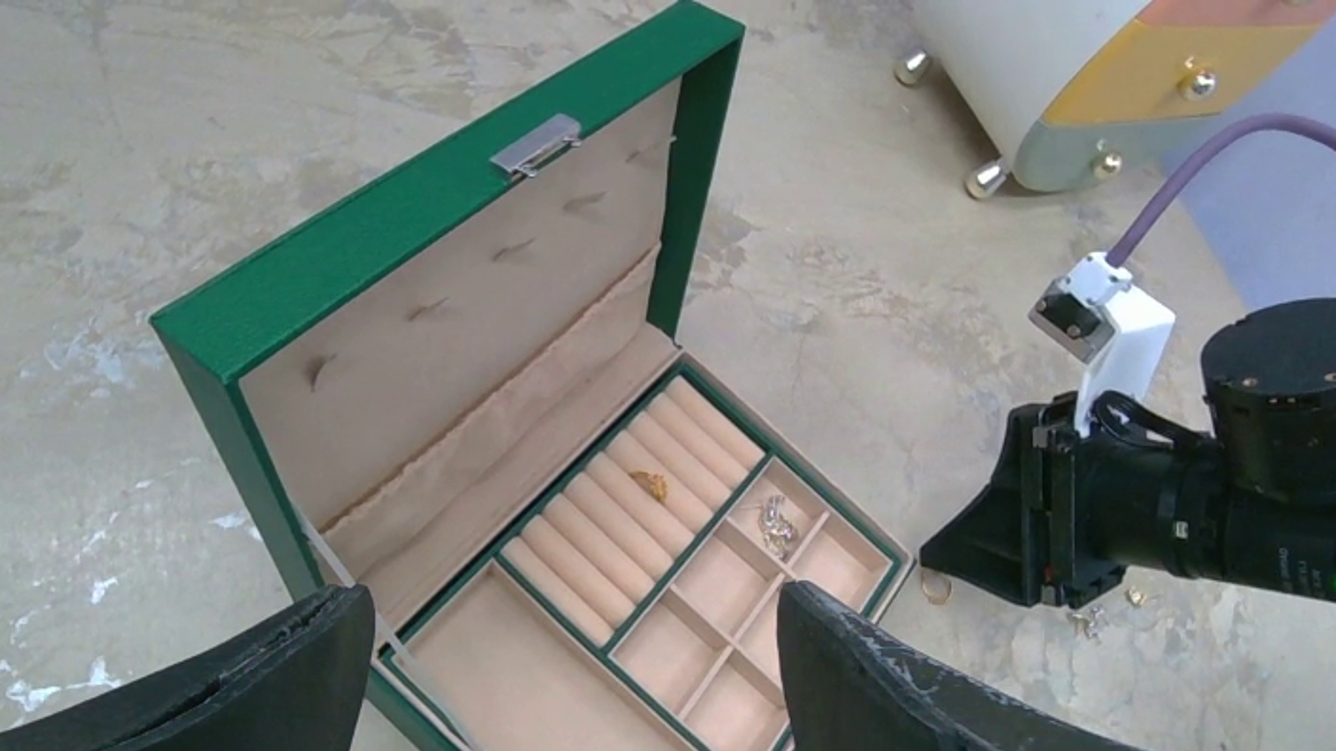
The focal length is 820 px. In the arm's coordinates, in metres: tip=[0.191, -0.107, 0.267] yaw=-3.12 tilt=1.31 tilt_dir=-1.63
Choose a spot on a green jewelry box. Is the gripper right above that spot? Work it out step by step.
Green jewelry box: pixel (499, 463)
Spot straight below the gripper: (447, 748)
Offset right in the image ≈ 0.011 m
Offset up in the image ≈ 0.123 m
Image right, in the arm's axes = (cos(yaw), sin(yaw)) = (cos(-3.12), sin(-3.12)) = (-1.000, -0.022)
Image up, in the arm's axes = (-sin(yaw), cos(yaw)) = (0.022, -1.000)
Move = offset right × image right + offset up × image up = 0.011 × (-1.000, -0.022) + 0.123 × (0.022, -1.000) = (-0.008, -0.123) m
Target = tip + move = (0.191, -0.107) + (-0.008, -0.123) = (0.183, -0.230) m
Distance to move = √((-0.008)² + (-0.123)²) = 0.123 m
Lined up (within 0.02 m)? 0.123 ≥ 0.02, so no
